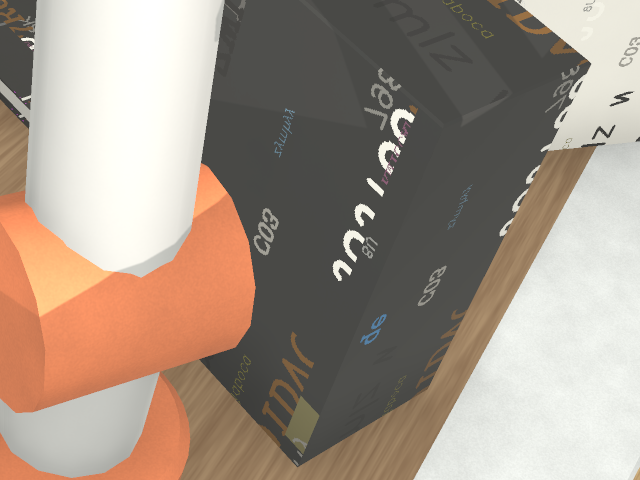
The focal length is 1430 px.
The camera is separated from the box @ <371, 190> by 0.41 metres.
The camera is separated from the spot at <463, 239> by 0.45 metres.
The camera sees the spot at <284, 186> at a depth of 0.44 metres.
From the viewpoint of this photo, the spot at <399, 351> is 0.48 metres away.
